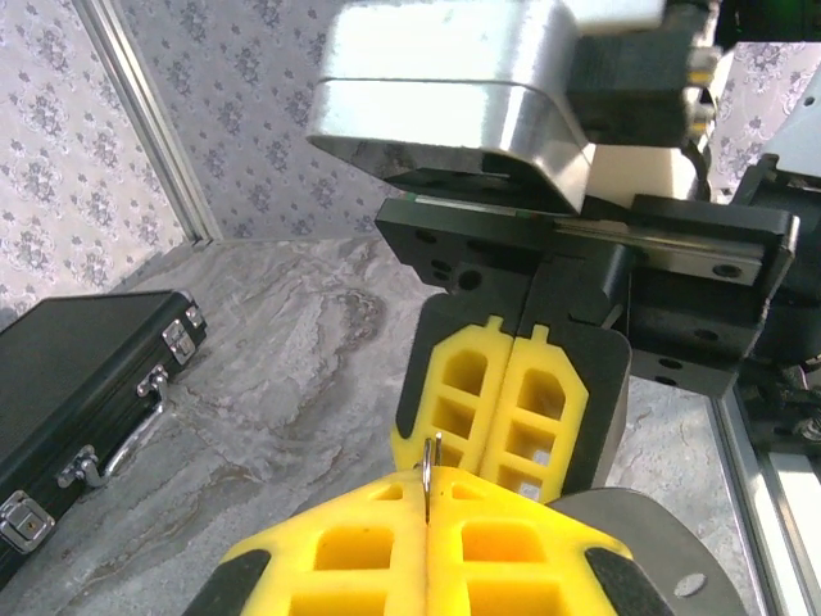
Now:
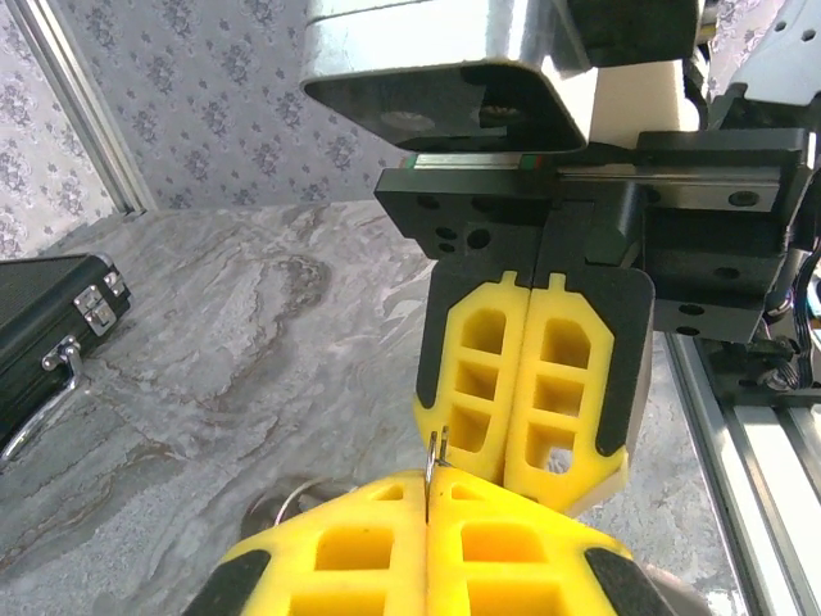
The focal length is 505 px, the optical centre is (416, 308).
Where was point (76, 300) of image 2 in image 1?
[163, 334]
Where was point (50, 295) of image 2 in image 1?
[143, 330]
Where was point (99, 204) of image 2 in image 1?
[172, 234]
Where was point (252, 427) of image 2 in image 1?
[318, 455]
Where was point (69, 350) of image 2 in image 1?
[159, 379]
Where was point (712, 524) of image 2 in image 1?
[743, 567]
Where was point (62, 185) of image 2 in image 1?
[141, 218]
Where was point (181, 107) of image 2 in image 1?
[247, 146]
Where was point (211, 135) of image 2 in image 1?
[273, 171]
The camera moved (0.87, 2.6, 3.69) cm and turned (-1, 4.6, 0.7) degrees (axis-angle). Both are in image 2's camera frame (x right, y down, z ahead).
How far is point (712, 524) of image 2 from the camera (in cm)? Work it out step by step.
In image 1: (743, 567)
Lens distortion: small
Without the rotation = (743, 567) rotated by (1, -4.6, -0.7) degrees = (689, 541)
Disparity in x = 689 - 712 = -23 px
Pixels from centre = 689 - 416 = 273 px
Depth = (focal length * move right - pixels from centre * move ahead) / disparity = (505 * 0.87 - 273 * 3.69) / (-23) = (439.35 - 1007.37) / (-23) = -568.02 / (-23) = 24.7 cm
